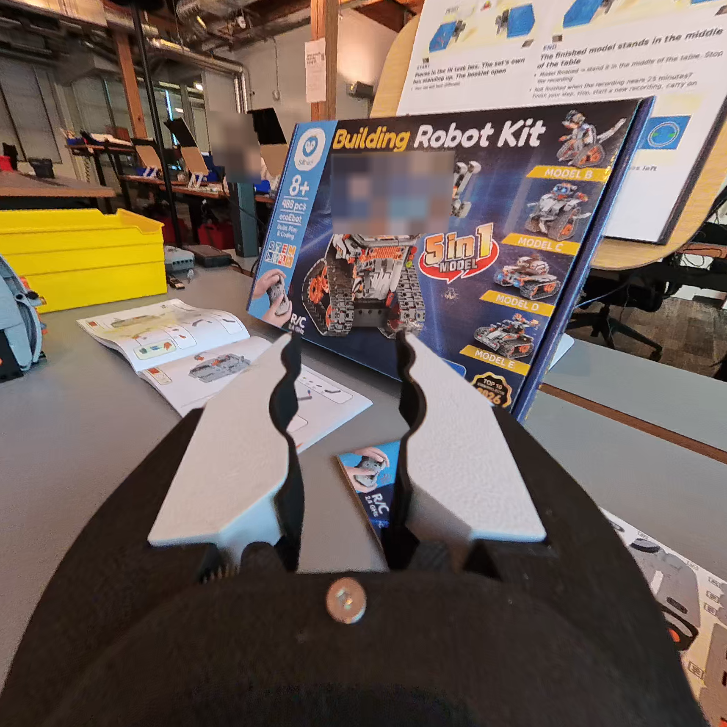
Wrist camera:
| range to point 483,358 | 25.6 centimeters. |
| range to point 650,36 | 26.7 centimeters. |
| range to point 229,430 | 8.4 centimeters. |
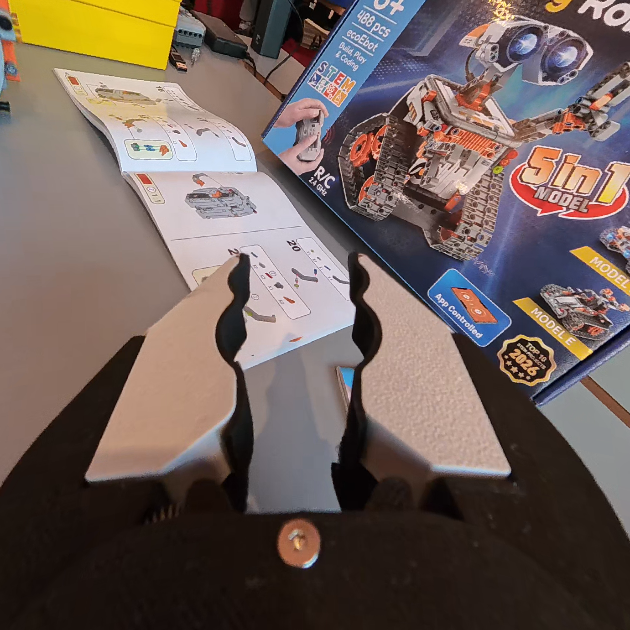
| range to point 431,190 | 26.3 centimeters. |
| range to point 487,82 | 24.4 centimeters. |
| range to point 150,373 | 8.2 centimeters. |
